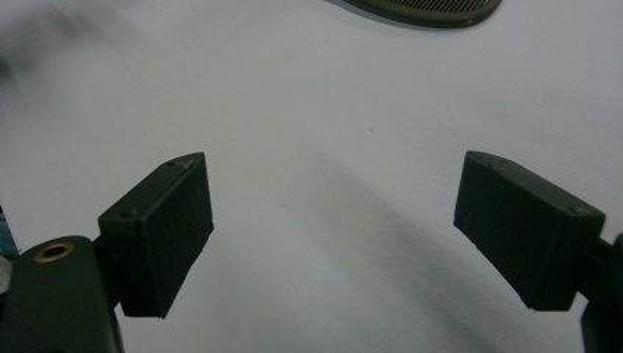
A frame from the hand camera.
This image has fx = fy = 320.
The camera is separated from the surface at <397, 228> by 14.0 cm.
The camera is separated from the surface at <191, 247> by 9.0 cm.
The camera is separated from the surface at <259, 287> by 14.4 cm.
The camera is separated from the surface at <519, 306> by 11.4 cm.
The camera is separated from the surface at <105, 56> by 27.8 cm.
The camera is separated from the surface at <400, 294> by 12.7 cm.
